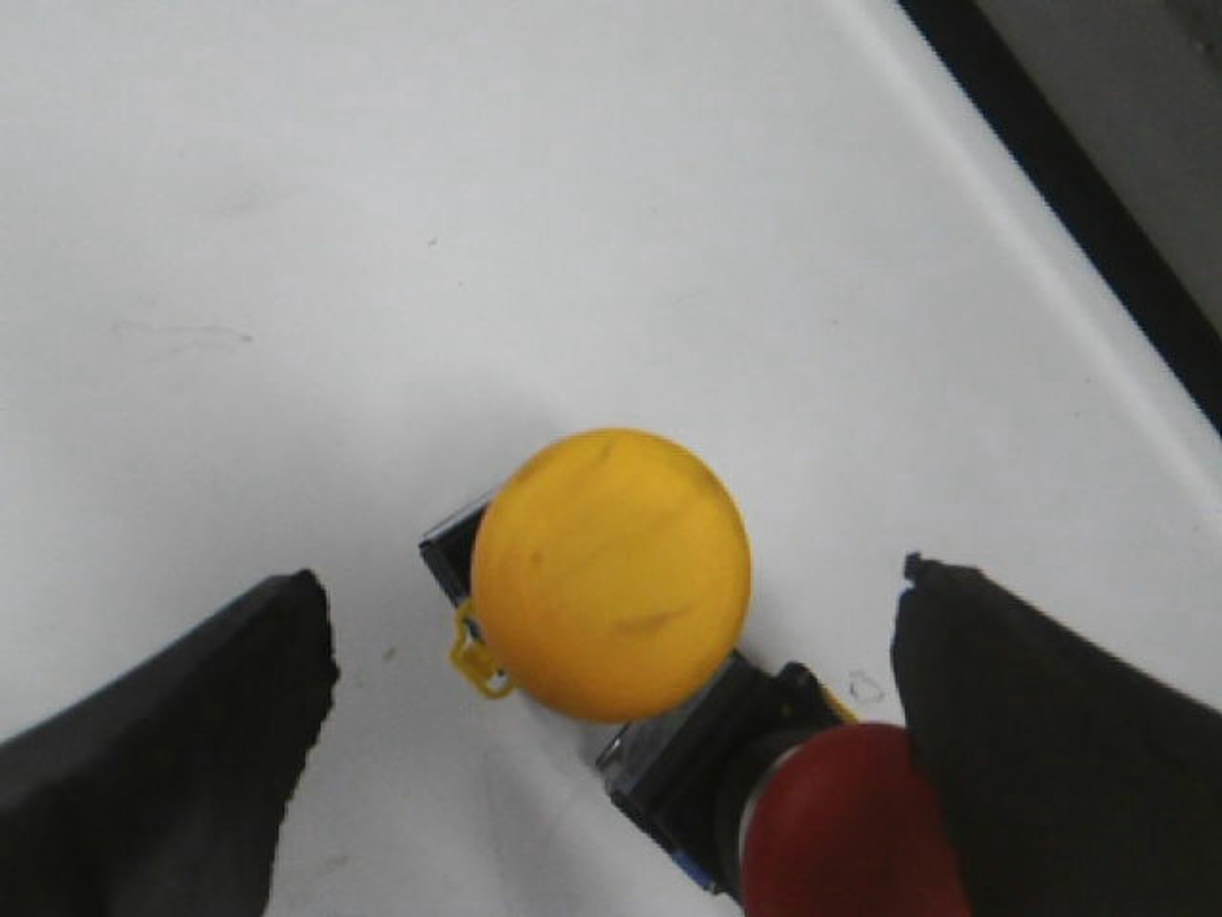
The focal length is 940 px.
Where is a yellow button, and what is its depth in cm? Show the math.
Position in the image: (613, 554)
Opposite edges: (512, 676), (713, 475)
Size in pixels = sqrt((713 - 512)^2 + (676 - 475)^2) = 284 px
True size ≈ 3.9 cm
Depth = focal length * true size / size in pixels = 940 * 3.9 / 284 = 12.9 cm
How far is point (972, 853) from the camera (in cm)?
9.9
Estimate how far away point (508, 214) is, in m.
0.21
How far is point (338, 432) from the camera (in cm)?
19.1
